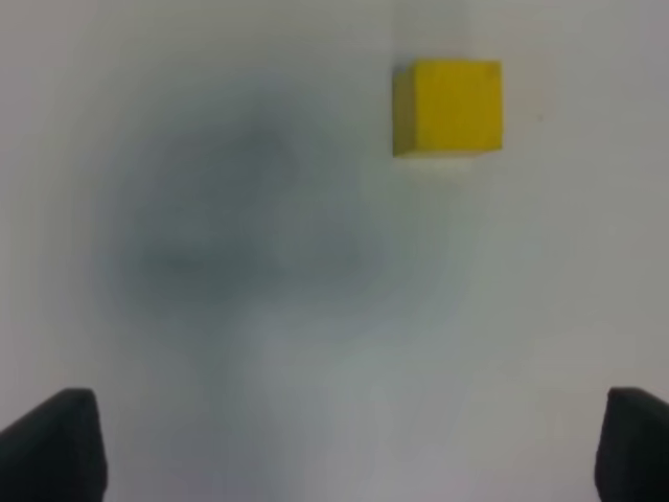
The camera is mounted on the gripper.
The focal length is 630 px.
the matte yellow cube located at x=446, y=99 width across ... 2.1 inches
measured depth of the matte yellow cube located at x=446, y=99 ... 11.0 inches
